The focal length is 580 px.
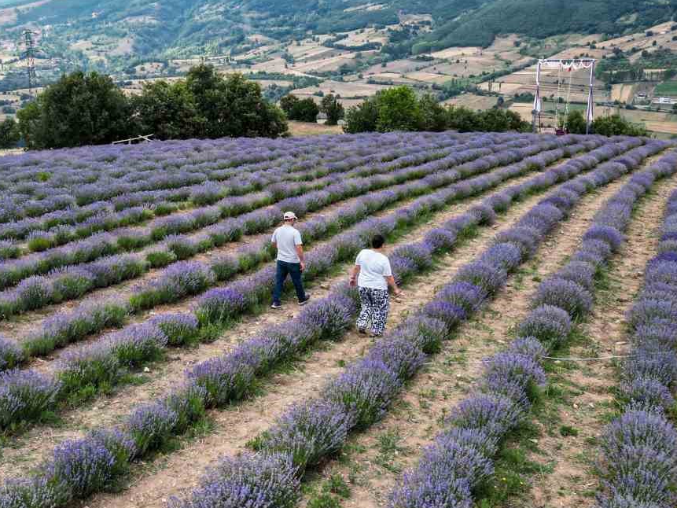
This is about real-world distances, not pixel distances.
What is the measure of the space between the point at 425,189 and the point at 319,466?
514 inches

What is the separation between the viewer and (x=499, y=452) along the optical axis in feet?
16.8

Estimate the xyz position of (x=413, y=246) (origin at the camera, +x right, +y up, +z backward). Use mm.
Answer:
(1294, 132, -10591)

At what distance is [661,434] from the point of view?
5.06 metres

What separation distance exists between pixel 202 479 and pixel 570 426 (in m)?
3.56

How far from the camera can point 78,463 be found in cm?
401

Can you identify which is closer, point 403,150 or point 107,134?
point 403,150

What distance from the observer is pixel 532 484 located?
15.7 ft

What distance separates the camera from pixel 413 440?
5264mm

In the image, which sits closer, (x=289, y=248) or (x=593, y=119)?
(x=289, y=248)

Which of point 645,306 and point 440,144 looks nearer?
point 645,306

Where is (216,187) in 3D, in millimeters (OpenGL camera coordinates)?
(-3316, 1790, -15231)

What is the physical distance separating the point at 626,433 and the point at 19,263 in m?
8.33

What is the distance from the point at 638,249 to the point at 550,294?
5.00 meters

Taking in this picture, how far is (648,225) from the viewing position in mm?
14839

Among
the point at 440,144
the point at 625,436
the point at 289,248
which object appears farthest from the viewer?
the point at 440,144

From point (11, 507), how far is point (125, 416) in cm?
168

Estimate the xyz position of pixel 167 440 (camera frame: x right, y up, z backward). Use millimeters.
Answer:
(-1485, -1612, -4799)

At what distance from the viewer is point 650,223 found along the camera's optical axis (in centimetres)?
1501

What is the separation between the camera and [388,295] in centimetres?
839

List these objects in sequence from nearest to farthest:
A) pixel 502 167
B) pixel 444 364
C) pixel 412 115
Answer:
pixel 444 364
pixel 502 167
pixel 412 115

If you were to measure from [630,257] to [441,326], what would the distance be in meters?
6.37

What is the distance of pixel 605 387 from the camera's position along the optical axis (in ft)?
21.7
